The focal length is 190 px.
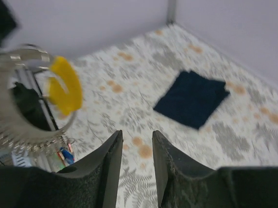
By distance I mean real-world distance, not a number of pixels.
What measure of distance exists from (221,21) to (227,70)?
0.670 feet

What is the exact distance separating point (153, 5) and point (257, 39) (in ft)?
1.587

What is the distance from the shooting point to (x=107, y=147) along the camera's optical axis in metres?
0.104

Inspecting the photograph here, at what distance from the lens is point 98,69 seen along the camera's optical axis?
750 millimetres

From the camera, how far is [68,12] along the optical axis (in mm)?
728

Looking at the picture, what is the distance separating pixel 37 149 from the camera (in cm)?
19.0

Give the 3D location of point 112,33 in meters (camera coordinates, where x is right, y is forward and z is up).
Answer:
(-0.123, 0.889, 0.328)

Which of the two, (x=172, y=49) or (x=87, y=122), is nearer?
(x=87, y=122)

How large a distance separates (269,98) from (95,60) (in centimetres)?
66.6

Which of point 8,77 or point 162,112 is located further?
point 162,112

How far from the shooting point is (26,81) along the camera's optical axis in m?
0.697

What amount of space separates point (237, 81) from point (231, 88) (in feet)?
0.155

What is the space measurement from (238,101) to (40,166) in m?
0.642

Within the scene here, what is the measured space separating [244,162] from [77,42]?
30.08 inches

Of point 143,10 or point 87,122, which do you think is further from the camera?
point 143,10

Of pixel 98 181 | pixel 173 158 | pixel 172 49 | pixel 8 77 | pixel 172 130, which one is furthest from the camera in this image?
pixel 172 49

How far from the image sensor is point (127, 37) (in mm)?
954

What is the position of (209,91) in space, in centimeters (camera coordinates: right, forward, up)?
(21.9, 59.5, 3.9)

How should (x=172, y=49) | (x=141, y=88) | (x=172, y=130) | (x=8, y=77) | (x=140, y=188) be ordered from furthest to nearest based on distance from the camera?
1. (x=172, y=49)
2. (x=141, y=88)
3. (x=172, y=130)
4. (x=140, y=188)
5. (x=8, y=77)

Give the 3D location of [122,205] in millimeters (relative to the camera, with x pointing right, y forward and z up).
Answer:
(-38, 436, -240)

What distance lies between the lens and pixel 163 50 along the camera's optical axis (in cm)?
82.5

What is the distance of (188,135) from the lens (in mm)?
557

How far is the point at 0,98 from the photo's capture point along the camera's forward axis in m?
0.152
